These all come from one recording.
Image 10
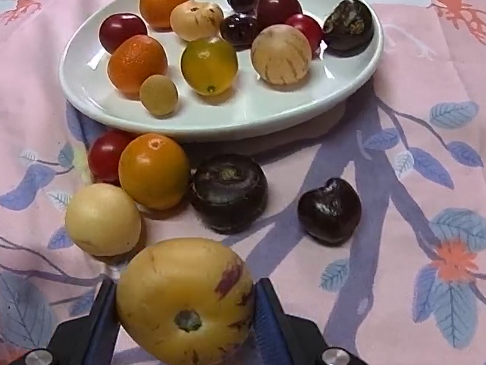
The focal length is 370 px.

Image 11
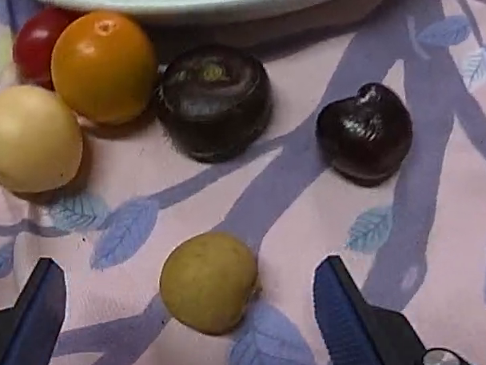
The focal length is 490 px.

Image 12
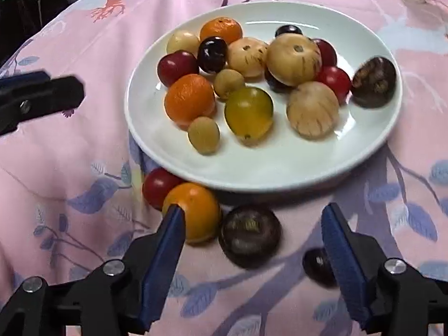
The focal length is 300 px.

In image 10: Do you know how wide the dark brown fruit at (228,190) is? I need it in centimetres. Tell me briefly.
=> Roughly 3.9 cm.
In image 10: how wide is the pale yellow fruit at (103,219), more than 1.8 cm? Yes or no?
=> yes
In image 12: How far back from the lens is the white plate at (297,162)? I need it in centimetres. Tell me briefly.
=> 22.4 cm or so.
